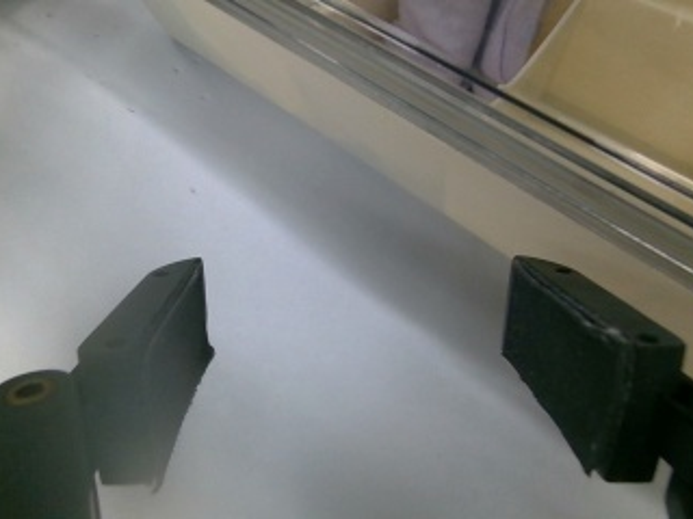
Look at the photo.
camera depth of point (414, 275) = 16.5 cm.
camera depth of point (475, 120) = 9.4 cm.
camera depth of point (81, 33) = 22.3 cm.
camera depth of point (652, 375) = 6.7 cm.
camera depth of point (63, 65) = 21.9 cm.
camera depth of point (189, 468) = 15.7 cm.
